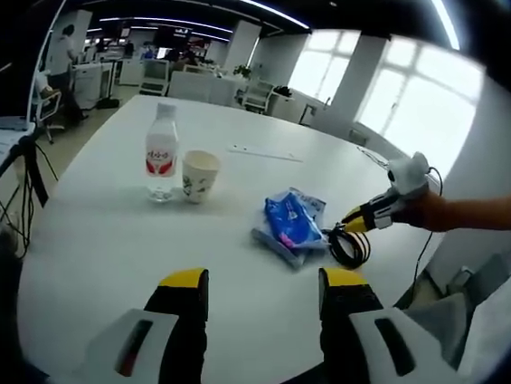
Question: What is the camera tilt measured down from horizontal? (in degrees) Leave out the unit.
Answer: 34

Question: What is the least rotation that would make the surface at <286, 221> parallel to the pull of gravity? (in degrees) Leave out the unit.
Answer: 87

